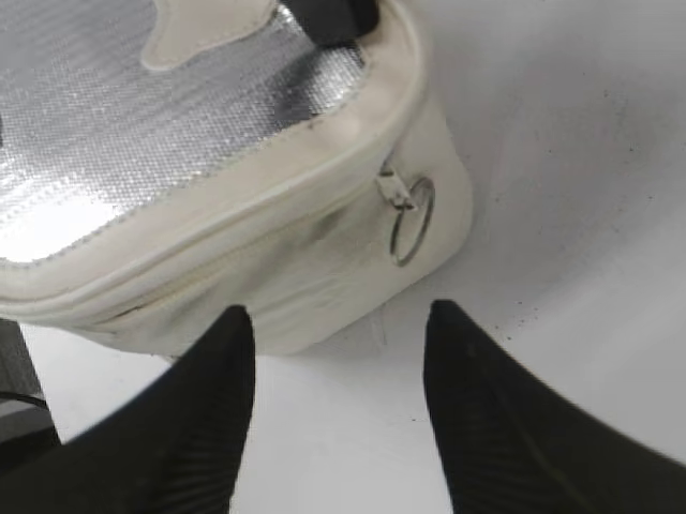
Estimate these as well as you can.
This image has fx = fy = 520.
Would you say the spot at (226,316) is behind the spot at (466,65), depth-wise, from the camera's view?
(a) Yes
(b) No
b
Can you measure the spot at (466,65) to the spot at (226,316)?
(a) 34 cm
(b) 19 cm
b
i need the depth for the spot at (468,70)
(a) 103 cm
(b) 50 cm
(c) 209 cm
(d) 25 cm
d
Report the depth value at the spot at (531,45).
(a) 24 cm
(b) 13 cm
(c) 90 cm
(d) 47 cm
a
What is the distance between the camera and the spot at (610,257)?
(a) 8 cm
(b) 5 cm
(c) 21 cm
(d) 13 cm
c
What's the as-the-crow-flies distance from the spot at (610,257) to the spot at (498,179)?
(a) 5 cm
(b) 3 cm
(c) 2 cm
a
